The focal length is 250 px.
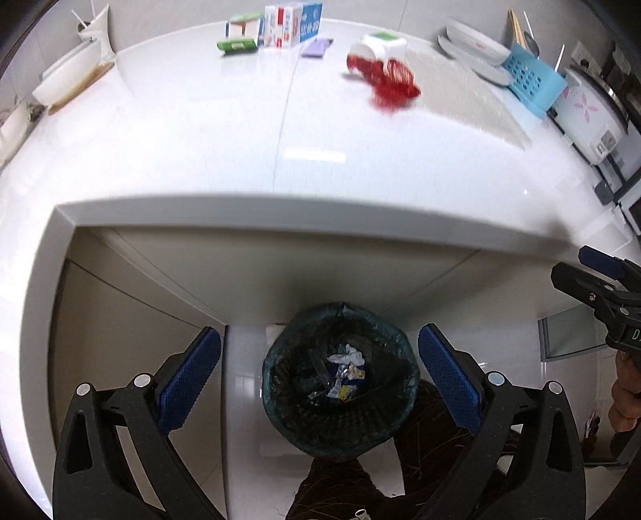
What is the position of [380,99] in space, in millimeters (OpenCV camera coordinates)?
(55, -145, 178)

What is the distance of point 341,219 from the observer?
0.15 meters

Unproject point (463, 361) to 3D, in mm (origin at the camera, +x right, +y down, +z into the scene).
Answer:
(53, 36, 74)

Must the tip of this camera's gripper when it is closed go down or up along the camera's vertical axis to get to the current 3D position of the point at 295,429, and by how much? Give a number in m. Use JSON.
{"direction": "down", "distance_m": 0.262}

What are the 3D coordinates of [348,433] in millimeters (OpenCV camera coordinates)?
(59, 335, 397)

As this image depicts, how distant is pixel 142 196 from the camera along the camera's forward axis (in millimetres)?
126

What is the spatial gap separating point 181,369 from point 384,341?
408 millimetres

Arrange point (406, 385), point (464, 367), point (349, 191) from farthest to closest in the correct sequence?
point (406, 385) > point (349, 191) > point (464, 367)

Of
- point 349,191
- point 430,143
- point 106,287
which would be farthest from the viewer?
point 106,287

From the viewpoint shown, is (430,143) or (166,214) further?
(430,143)

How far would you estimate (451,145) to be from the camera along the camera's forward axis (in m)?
0.17

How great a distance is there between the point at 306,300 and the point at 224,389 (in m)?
0.63

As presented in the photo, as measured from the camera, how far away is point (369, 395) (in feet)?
1.59

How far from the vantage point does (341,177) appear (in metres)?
0.14

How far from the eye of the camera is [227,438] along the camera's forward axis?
717 mm

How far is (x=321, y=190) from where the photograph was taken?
0.444ft

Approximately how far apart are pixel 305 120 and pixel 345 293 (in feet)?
0.90

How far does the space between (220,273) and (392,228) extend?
0.24 metres

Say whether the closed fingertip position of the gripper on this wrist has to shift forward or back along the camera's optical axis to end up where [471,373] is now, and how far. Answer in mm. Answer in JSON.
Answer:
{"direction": "back", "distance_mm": 64}

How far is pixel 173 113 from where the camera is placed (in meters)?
0.16

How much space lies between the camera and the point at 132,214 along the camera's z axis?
0.14m

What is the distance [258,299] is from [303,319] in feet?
0.29

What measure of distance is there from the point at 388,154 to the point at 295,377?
583mm

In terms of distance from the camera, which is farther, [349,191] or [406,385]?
[406,385]

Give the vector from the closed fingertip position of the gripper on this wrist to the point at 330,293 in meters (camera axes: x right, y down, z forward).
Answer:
(0.019, 0.012, 0.248)

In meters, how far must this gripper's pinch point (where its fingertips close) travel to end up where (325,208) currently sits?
0.07

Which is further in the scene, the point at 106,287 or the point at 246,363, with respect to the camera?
the point at 246,363
